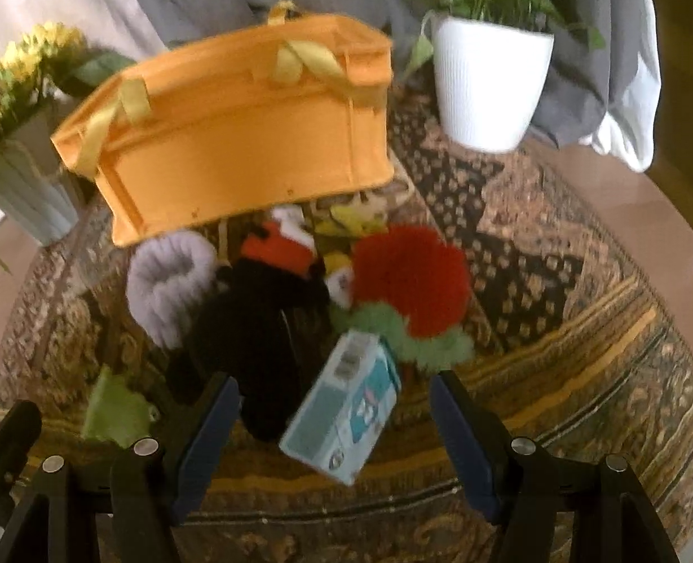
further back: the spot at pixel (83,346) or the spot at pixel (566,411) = spot at pixel (83,346)
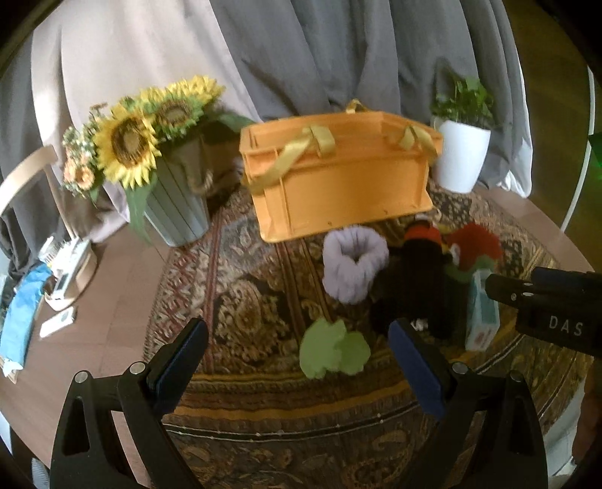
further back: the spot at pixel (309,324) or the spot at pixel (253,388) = spot at pixel (309,324)
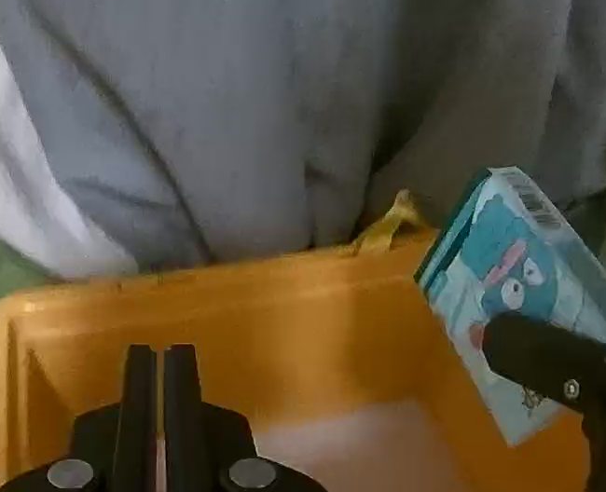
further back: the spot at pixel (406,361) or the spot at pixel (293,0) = spot at pixel (406,361)
